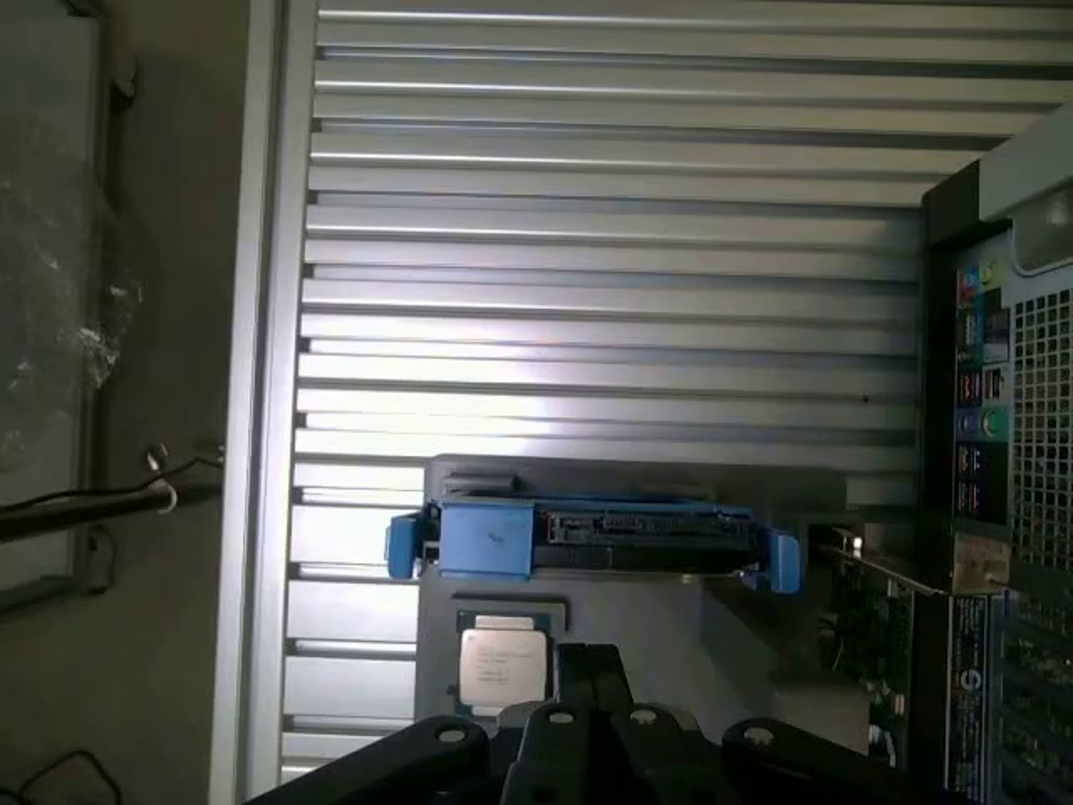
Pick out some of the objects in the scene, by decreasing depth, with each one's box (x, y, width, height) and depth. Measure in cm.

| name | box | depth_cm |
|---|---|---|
| clear plastic bag | [0, 119, 141, 352] | 106.3 |
| blue hard drive caddy | [387, 495, 414, 99] | 18.3 |

